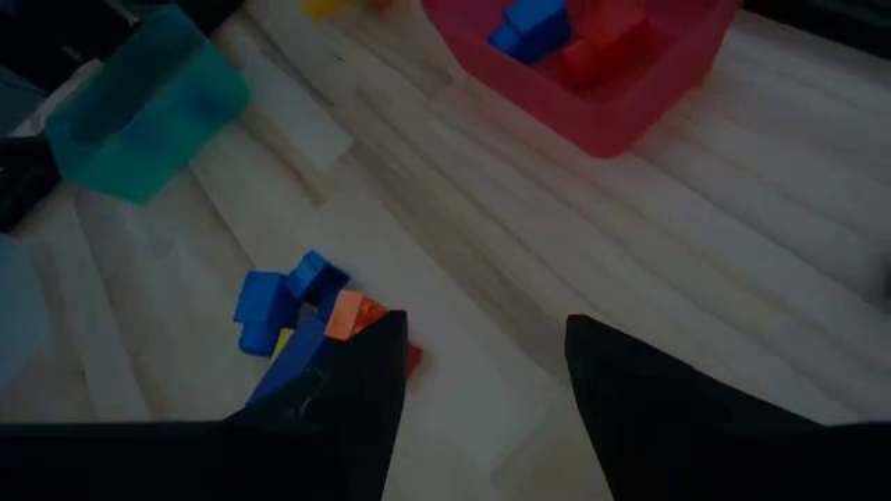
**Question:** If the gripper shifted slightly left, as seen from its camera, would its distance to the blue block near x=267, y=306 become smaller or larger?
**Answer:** Smaller.

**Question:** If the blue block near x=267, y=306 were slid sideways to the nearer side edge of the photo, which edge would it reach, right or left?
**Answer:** Left.

